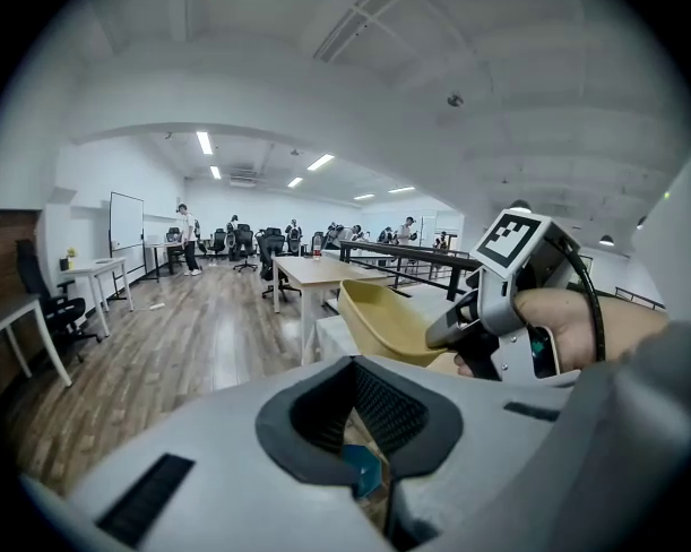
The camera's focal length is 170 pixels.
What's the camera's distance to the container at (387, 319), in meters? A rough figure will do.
0.3
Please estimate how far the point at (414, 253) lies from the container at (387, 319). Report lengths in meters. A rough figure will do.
1.3
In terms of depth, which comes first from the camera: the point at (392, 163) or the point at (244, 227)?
point at (392, 163)
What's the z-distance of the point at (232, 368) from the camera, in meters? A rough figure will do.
1.2
